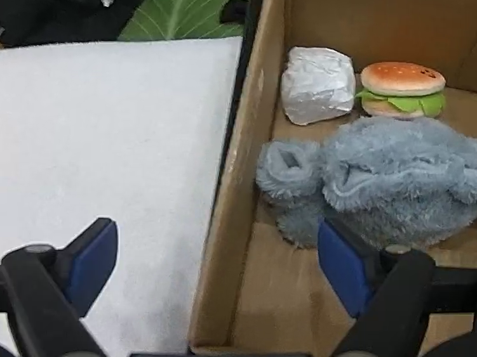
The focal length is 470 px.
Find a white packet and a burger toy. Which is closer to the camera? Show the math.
White packet: at (318, 85), depth ≈ 25.4 cm
Burger toy: at (404, 89), depth ≈ 22.9 cm
Comparison: 22.9 < 25.4
Answer: burger toy
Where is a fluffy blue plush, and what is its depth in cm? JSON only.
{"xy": [391, 181], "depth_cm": 18.0}
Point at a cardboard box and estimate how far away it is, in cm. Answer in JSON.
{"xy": [258, 98], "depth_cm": 20.1}
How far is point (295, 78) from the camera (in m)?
0.262
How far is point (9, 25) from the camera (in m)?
0.797
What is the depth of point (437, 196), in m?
0.179
